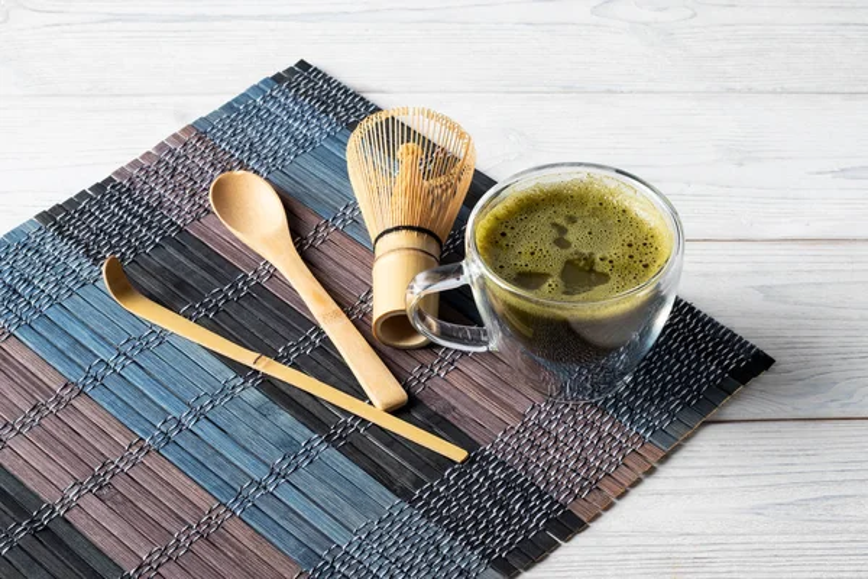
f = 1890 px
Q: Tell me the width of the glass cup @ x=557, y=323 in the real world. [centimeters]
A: 8.7
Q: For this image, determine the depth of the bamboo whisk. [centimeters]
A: 76.4
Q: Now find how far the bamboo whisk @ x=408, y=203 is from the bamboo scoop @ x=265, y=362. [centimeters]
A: 8.8
